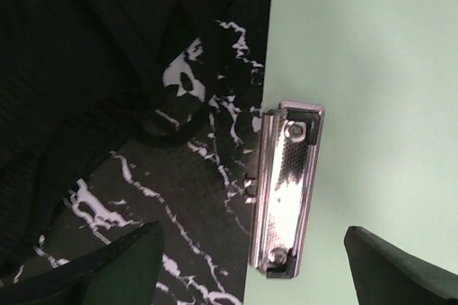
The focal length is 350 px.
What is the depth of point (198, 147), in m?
0.19
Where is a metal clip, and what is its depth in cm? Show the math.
Location: (280, 192)
Edge pixels: (244, 183), (310, 194)
Apparent span = sqrt((310 - 244)^2 + (194 - 183)^2) = 67 px
True span ≈ 3.6 cm
Distance = focal length * true span / apparent span = 350 * 3.6 / 67 = 18.8 cm
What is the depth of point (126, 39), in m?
0.14
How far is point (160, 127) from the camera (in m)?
0.19
